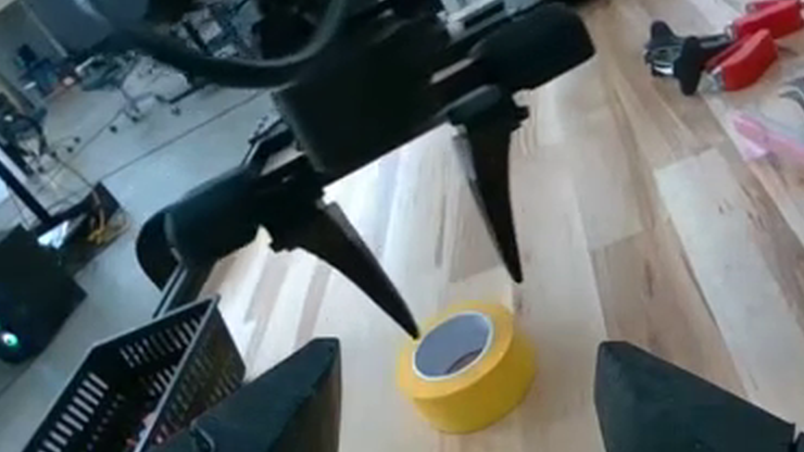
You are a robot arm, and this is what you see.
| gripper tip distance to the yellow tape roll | 0.21m |
